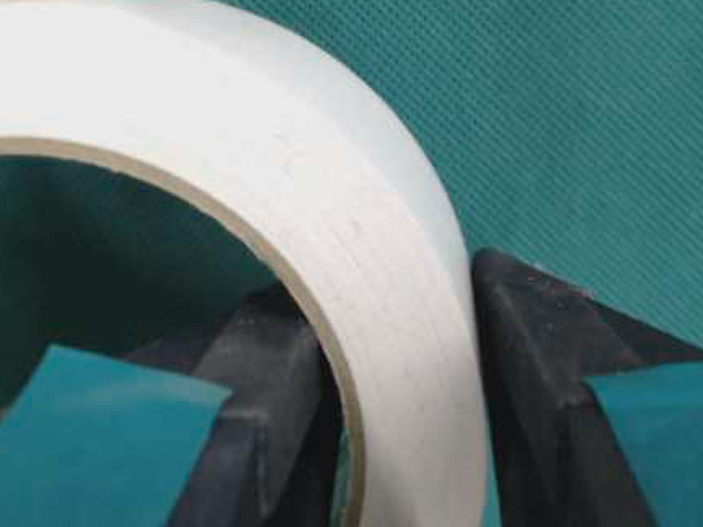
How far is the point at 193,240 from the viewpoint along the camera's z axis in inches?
7.02

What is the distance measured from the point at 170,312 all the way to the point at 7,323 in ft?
0.093

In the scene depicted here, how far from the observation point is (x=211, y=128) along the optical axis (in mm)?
108

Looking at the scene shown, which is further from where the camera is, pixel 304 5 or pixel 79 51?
pixel 304 5

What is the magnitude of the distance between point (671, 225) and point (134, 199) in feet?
0.300

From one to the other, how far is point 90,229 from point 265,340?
8.1cm

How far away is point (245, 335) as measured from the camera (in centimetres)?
10.9

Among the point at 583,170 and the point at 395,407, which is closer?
the point at 395,407

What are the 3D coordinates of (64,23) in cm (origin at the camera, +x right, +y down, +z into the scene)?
(-2.9, -2.5, 10.6)

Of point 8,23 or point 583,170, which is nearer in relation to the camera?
point 8,23

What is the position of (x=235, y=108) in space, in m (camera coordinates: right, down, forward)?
(-0.012, -0.016, 0.108)

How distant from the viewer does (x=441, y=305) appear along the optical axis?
0.114m

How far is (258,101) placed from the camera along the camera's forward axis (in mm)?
108

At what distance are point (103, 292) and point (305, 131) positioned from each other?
8.3 centimetres

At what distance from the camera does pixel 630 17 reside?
0.556 feet

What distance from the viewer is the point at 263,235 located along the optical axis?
0.110m

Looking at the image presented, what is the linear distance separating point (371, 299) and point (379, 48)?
0.228ft

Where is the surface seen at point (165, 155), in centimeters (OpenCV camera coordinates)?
(-1.9, -1.1, 10.7)

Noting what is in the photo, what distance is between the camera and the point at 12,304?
181 millimetres

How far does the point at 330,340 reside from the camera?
4.47 inches
